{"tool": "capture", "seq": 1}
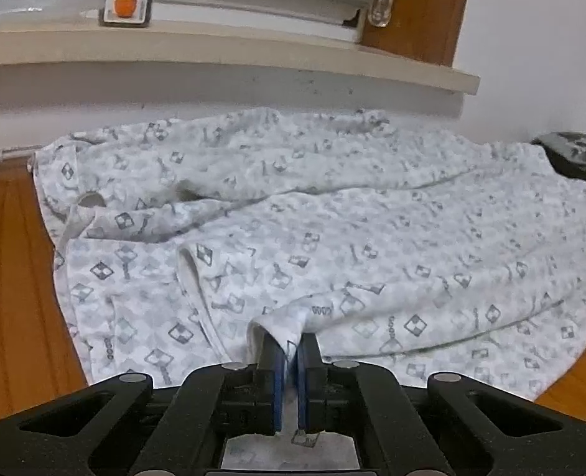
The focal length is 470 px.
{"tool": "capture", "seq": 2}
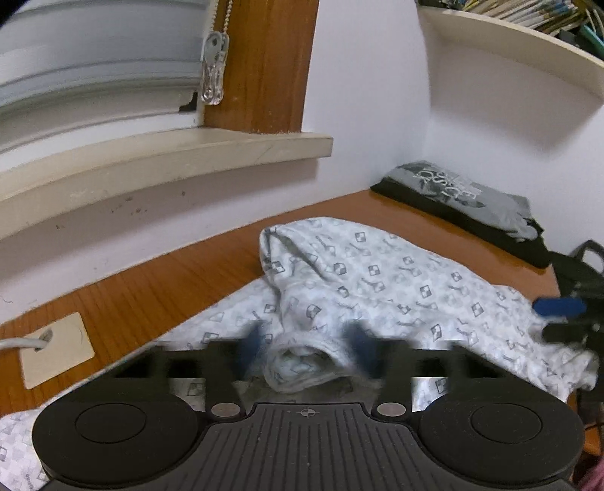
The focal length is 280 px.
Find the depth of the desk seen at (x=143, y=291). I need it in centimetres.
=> 21.4
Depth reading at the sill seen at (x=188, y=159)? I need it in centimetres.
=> 20.9
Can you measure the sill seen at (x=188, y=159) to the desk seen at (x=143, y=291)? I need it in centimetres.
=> 11.8
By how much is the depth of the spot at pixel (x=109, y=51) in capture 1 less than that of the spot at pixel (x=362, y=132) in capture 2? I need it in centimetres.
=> 12.7
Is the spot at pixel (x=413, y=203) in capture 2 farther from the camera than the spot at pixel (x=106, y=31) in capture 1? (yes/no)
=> yes
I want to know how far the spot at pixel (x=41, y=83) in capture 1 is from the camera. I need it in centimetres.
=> 35.9
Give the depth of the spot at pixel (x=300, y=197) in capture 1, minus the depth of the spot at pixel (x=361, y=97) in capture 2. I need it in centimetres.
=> -6.5
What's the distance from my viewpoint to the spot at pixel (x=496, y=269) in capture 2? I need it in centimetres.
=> 35.8
